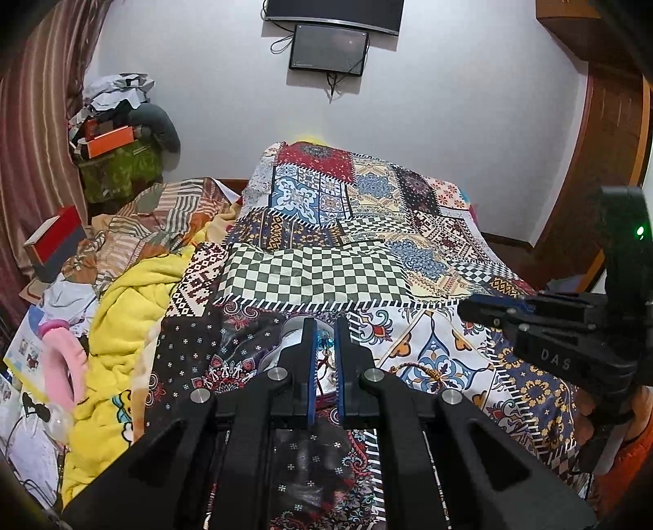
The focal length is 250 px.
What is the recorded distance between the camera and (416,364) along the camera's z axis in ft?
0.867

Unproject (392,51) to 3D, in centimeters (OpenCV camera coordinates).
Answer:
(36.2, -119.3, 100.2)

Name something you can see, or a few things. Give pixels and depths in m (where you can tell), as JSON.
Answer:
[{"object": "braided cord", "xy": [429, 371]}, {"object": "yellow blanket", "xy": [123, 326], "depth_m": 0.274}, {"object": "tin", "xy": [292, 328], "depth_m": 0.262}, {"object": "orange sleeve", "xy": [629, 461]}]

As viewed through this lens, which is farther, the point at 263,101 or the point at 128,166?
the point at 263,101

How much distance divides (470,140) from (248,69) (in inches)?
57.00

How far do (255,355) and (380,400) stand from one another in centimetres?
20.9

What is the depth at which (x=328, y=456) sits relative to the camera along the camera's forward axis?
168 millimetres

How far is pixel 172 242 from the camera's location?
0.660m

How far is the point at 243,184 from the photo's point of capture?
0.887m

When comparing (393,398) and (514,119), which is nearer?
(393,398)

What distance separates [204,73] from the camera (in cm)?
102.4

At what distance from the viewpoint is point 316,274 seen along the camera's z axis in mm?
346

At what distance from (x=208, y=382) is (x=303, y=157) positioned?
646 mm

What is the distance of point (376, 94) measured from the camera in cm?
118.2

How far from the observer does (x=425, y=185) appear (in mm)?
777

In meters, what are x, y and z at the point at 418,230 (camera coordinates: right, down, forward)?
(0.248, -0.089, 0.650)

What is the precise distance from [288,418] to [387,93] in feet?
5.086

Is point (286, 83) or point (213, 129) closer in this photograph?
point (286, 83)
